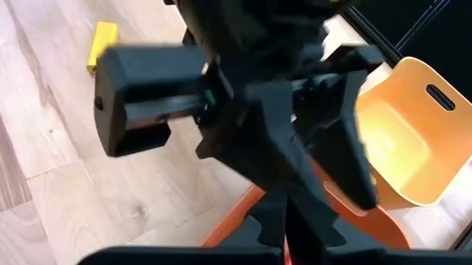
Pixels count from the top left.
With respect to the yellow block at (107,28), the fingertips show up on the right side of the frame.
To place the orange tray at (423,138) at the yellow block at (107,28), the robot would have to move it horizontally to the left in the image.
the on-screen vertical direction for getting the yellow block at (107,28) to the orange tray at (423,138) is down
